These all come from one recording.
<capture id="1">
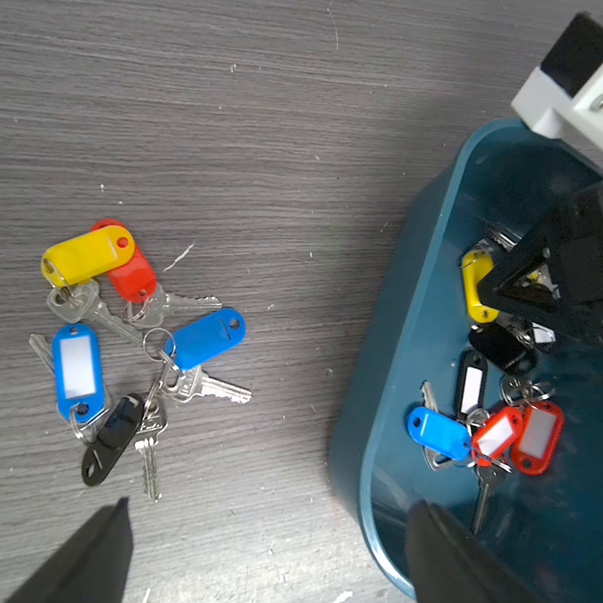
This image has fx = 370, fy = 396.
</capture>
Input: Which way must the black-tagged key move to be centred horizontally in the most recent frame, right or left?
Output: Right
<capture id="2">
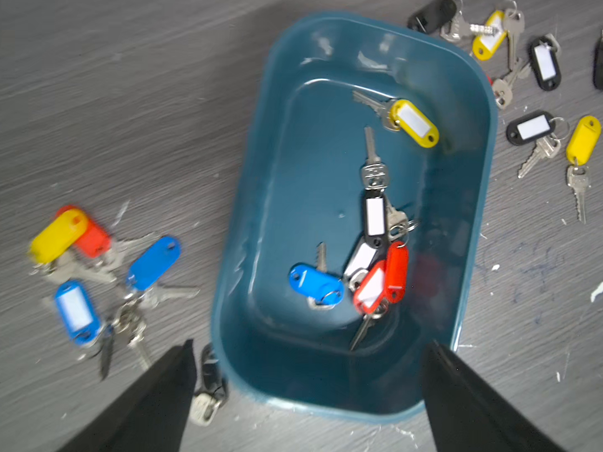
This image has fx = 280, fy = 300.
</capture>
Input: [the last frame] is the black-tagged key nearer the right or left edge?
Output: Right
